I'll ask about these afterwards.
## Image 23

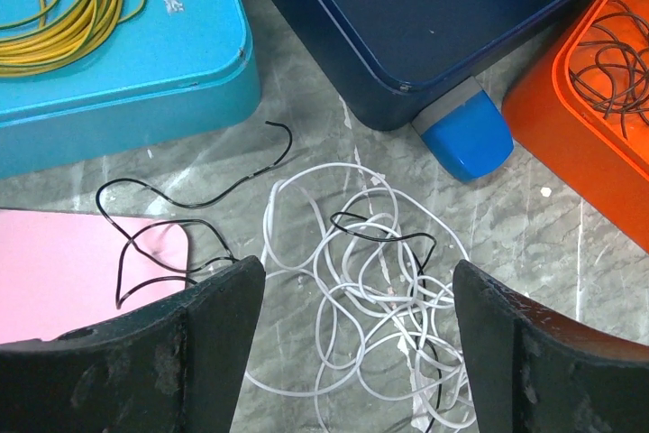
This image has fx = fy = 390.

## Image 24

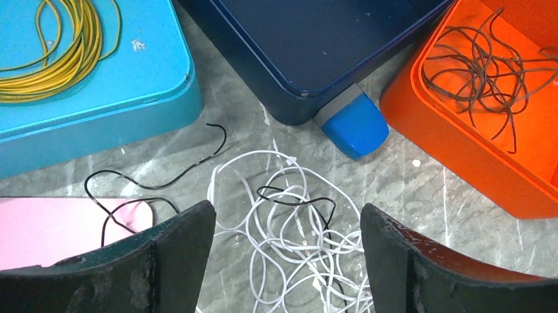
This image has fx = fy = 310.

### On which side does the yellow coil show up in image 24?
left

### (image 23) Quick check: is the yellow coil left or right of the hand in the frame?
left

